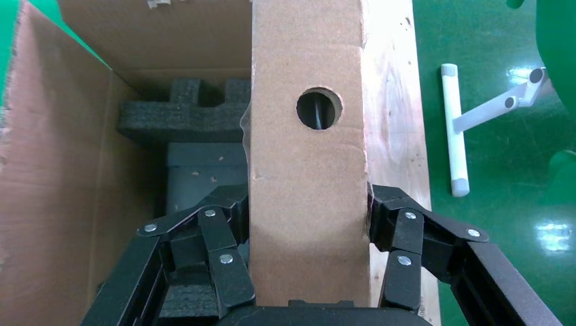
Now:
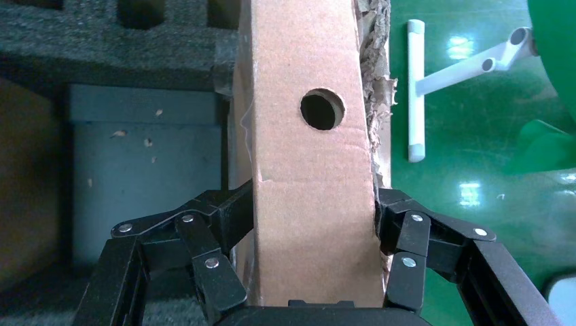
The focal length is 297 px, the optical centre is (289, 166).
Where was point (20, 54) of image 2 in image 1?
[146, 128]
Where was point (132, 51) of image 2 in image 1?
[205, 121]
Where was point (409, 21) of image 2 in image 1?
[442, 65]
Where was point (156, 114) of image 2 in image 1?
[219, 159]
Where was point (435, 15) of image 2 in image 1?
[468, 58]
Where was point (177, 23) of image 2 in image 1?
[232, 101]
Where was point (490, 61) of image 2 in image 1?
[511, 99]
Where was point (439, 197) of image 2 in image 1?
[491, 233]
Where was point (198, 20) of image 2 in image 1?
[245, 98]
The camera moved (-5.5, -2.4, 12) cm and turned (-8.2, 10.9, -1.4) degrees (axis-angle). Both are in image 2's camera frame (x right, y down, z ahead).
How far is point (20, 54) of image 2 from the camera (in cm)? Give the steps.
Match in image 1: (146, 128)
Lens distortion: small
Corrected for the turn = (146, 128) rotated by (8.2, -10.9, 1.4) degrees = (64, 71)
Disparity in x = 64 - 20 = 44 px
Pixels from centre = 64 - 289 = -225 px
Depth = (focal length * move right - pixels from centre * move ahead) / disparity = (297 * (-5.5) - (-225) * 12) / 44 = (-1633.5 - (-2700)) / 44 = 1066.5 / 44 = 24.2 cm
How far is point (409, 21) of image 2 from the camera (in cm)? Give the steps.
Match in image 1: (442, 65)
Lens distortion: small
Corrected for the turn = (442, 65) rotated by (8.2, -10.9, 1.4) degrees = (385, 28)
Disparity in x = 385 - 409 = -24 px
Pixels from centre = 385 - 289 = 96 px
Depth = (focal length * move right - pixels from centre * move ahead) / disparity = (297 * (-5.5) - 96 * 12) / (-24) = (-1633.5 - 1152) / (-24) = -2785.5 / (-24) = 116.1 cm
